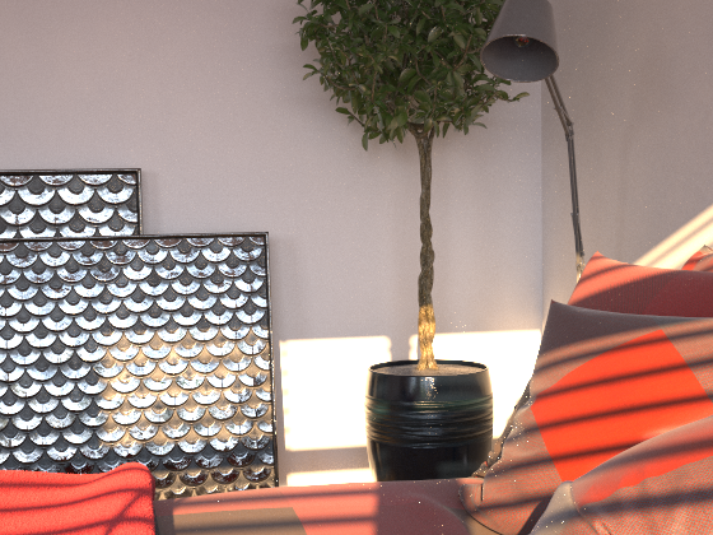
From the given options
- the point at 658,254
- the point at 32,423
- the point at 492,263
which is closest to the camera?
the point at 658,254

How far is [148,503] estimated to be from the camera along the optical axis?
1773 millimetres

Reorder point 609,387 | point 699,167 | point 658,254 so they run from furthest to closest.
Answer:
point 658,254 → point 699,167 → point 609,387

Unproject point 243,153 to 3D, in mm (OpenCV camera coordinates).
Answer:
(-404, -407, 4033)

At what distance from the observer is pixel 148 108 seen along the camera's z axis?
3950 millimetres

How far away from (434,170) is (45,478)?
2338mm

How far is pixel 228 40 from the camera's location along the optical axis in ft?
13.1

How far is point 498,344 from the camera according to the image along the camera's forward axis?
14.0 ft

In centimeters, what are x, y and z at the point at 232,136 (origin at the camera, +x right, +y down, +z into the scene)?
(-44, -46, 402)

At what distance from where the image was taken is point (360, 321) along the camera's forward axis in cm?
416

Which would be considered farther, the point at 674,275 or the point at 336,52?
the point at 336,52

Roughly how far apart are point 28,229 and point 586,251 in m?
1.90

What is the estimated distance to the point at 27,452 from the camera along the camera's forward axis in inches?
144

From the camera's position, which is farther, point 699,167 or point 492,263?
point 492,263

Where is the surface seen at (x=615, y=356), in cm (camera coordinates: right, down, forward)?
(47, 16, 205)

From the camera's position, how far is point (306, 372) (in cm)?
412

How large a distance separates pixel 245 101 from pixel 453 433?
139 centimetres

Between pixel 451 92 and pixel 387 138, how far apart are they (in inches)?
14.0

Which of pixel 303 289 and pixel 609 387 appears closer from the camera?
pixel 609 387

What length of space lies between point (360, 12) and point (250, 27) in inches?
25.4

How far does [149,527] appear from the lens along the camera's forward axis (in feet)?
5.41

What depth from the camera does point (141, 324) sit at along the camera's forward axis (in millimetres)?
3783

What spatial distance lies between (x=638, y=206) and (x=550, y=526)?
224 cm
